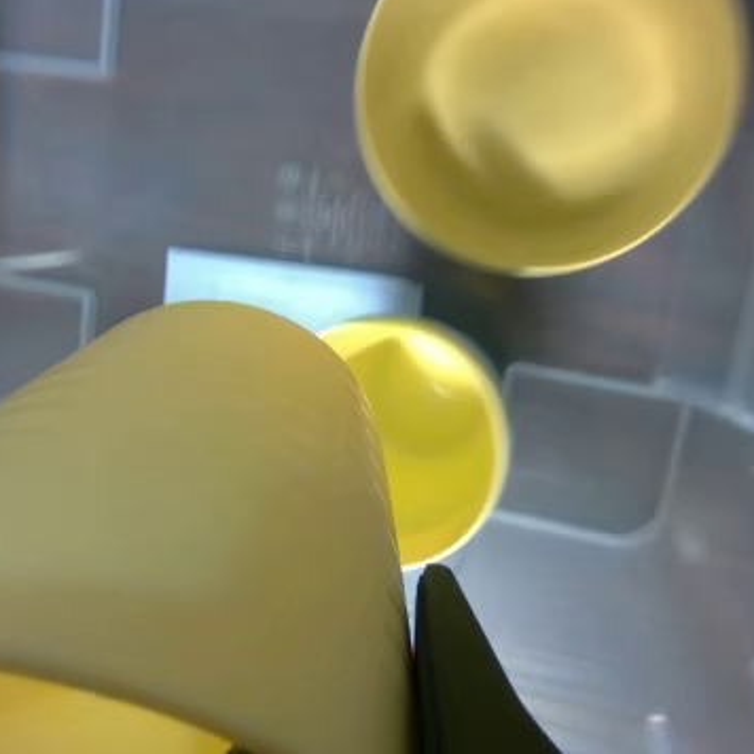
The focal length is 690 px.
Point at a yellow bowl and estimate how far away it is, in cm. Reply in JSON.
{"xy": [549, 100], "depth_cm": 26.7}
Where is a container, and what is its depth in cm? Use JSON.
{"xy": [7, 140], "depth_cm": 33.6}
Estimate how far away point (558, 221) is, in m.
0.270
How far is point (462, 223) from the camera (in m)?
0.255
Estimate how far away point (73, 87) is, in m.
0.325
